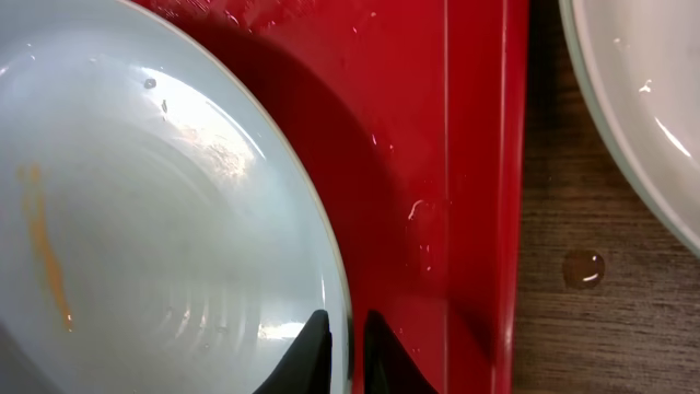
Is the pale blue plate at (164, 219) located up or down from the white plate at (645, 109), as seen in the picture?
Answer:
down
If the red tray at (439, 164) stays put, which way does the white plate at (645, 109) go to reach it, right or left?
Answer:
left
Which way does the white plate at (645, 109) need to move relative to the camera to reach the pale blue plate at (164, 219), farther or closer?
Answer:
farther
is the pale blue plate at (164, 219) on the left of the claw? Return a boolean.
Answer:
True
